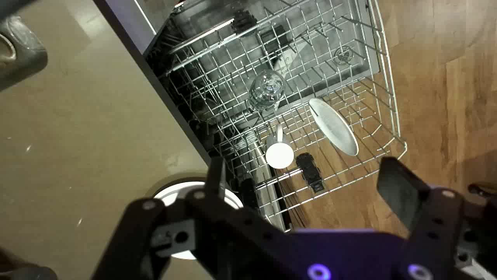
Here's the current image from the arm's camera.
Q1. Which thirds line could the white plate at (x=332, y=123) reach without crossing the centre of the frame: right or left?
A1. right

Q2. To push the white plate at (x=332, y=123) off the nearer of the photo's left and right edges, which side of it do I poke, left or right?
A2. left

